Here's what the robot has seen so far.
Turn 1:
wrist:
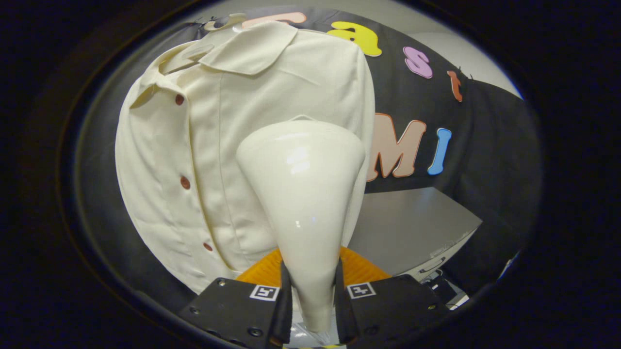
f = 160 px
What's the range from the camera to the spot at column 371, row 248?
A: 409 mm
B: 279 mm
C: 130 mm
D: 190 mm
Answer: B
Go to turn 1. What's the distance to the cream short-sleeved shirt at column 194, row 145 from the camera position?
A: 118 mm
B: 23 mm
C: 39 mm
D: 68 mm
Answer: A
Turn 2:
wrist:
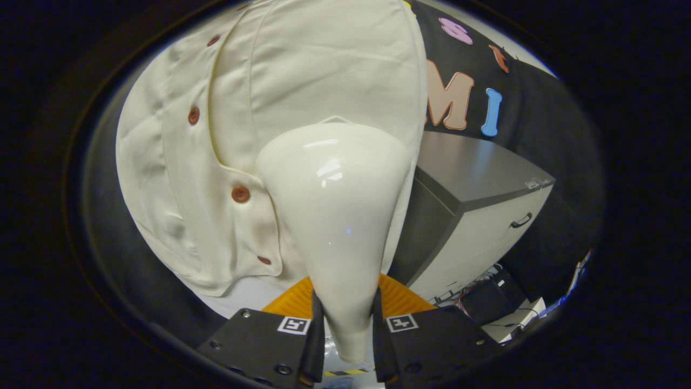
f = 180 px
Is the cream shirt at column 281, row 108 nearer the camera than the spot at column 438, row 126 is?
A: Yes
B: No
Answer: A
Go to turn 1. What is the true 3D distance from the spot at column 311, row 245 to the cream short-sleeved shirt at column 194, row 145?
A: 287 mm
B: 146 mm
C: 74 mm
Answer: B
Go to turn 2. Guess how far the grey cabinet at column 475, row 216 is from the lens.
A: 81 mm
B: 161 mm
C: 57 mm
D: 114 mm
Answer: B
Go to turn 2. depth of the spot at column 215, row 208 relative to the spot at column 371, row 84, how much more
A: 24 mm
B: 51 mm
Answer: A
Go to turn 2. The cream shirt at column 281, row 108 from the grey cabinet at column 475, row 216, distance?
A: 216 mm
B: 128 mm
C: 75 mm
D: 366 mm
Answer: A
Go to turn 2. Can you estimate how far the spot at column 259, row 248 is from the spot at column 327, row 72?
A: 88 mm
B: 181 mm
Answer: B
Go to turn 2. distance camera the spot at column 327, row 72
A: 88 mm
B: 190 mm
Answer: A
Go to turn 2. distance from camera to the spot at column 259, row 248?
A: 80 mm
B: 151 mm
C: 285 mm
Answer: B
